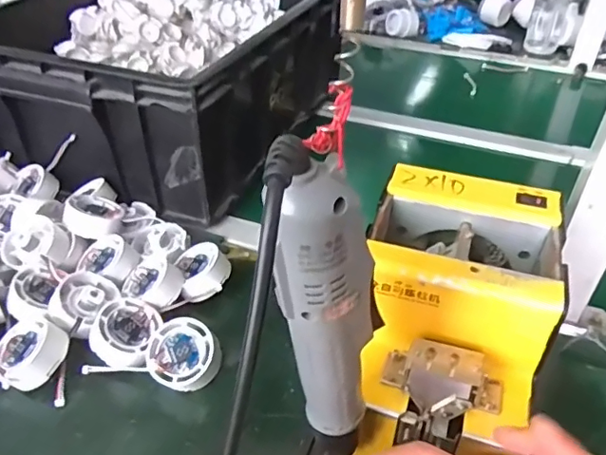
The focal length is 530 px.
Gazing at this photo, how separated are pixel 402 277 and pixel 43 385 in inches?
11.68

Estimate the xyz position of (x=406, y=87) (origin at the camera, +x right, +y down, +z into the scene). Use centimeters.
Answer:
(23.2, -31.1, 120.1)

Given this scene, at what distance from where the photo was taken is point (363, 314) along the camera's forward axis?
0.789ft

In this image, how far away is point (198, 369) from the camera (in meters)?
0.406

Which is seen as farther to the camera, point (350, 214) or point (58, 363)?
point (58, 363)

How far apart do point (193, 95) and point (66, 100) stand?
0.445ft

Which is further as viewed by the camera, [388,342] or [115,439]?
[115,439]

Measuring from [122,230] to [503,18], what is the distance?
0.979m

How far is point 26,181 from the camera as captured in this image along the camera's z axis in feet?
1.991

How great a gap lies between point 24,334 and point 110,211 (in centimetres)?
15.5

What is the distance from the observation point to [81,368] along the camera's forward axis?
1.415ft

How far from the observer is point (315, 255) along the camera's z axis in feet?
0.663

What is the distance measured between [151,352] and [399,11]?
918 millimetres

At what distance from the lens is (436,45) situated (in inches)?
42.97

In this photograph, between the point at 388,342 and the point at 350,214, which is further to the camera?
the point at 388,342

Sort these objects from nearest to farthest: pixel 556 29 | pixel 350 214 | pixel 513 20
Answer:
pixel 350 214
pixel 556 29
pixel 513 20

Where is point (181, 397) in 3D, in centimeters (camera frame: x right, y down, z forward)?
(-9.5, 13.5, 41.3)

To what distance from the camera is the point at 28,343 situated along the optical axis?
1.389 ft

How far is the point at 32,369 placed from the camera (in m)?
0.407

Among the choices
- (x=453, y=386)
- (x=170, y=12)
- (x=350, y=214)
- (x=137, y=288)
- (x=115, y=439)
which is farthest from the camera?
(x=170, y=12)

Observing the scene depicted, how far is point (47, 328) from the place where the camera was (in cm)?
42.0

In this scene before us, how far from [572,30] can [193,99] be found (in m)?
0.871

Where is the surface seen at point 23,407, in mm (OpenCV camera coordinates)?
(-217, 140, 408)
